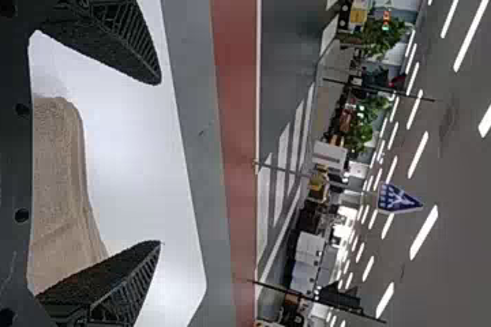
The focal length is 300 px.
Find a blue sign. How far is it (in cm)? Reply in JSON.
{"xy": [397, 202], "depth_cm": 321.5}
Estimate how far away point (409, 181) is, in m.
7.31
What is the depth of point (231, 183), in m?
3.30
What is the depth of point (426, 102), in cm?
749.5
